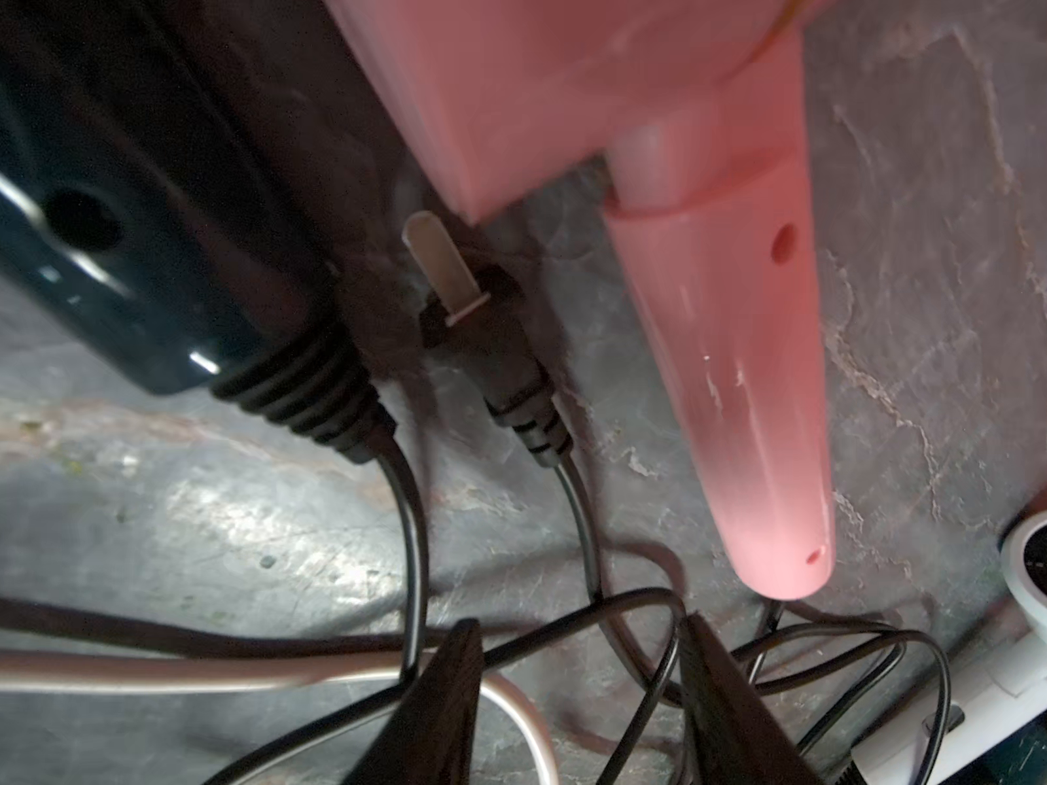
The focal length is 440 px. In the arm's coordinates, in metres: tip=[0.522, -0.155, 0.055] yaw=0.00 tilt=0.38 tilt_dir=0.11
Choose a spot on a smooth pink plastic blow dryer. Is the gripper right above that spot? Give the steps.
Smooth pink plastic blow dryer: at (717, 339)
Where the gripper would land: (533, 524)
Gap right in the picture ≈ 0.025 m
Gap up in the picture ≈ 0.061 m
Picture right, in the arm's axes = (cos(yaw), sin(yaw)) = (cos(0.00), sin(0.00)) = (1.000, 0.000)
Picture up, in the arm's axes = (-sin(yaw), cos(yaw)) = (0.000, 1.000)
Move = gap right * picture right + gap up * picture up = 0.025 * (1.000, 0.000) + 0.061 * (0.000, 1.000) = (0.025, 0.061) m
Target = tip + move = (0.522, -0.155) + (0.025, 0.061) = (0.547, -0.094) m
Length of the move = sqrt(0.025^2 + 0.061^2) = 0.066 m
Lined up (within 0.02 m)? 0.066 >= 0.02, so no
